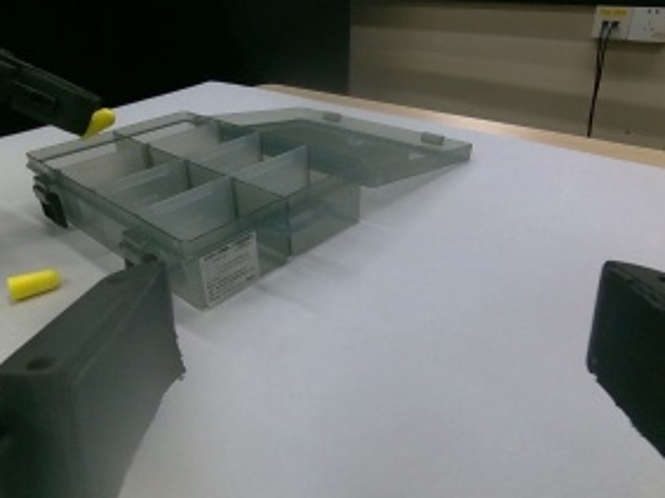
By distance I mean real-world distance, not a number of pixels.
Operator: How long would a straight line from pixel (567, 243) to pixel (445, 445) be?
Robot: around 0.169 metres
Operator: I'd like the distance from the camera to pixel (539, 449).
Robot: around 0.178 metres
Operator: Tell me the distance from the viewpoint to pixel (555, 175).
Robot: around 0.381 metres
